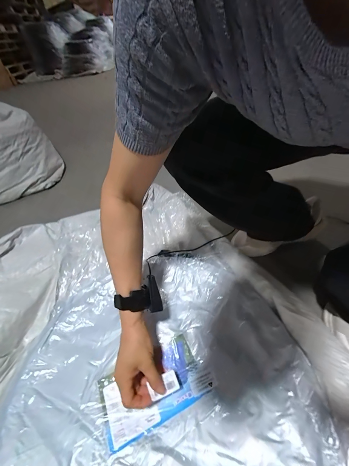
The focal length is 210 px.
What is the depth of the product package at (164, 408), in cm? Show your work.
Edges: (107, 440), (212, 375)
True size ~ 22.5 cm
Size in pixels = sqrt((212 - 107)**2 + (440 - 375)**2) = 123 px
Depth = focal length * true size / size in pixels = 210 * 22.5 / 123 = 38.4 cm
